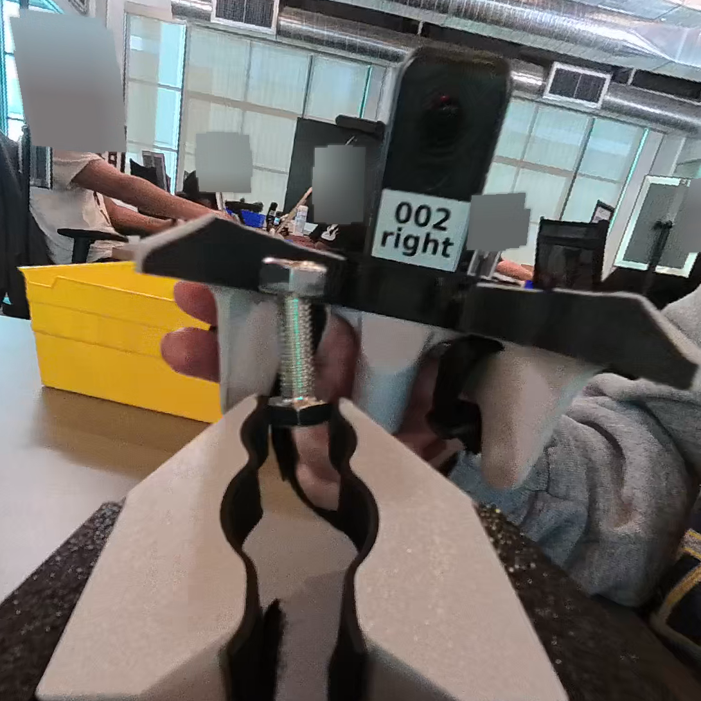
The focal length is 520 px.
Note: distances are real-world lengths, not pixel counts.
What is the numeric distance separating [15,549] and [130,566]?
218 mm

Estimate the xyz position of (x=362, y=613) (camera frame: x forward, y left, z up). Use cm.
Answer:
(6.8, -0.1, -3.8)

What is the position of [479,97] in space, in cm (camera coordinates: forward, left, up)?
(22.7, -4.6, 9.0)

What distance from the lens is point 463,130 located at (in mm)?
231

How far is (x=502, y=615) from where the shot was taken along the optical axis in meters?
0.070

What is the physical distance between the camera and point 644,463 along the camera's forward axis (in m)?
0.316

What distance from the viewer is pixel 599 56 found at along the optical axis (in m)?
5.472

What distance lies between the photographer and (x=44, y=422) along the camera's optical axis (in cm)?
38.1

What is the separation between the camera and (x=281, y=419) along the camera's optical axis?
133 millimetres

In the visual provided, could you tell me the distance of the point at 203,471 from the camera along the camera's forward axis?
0.320 ft

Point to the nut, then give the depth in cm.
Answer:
(297,413), 13.3 cm

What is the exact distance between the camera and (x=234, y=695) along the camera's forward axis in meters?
0.064
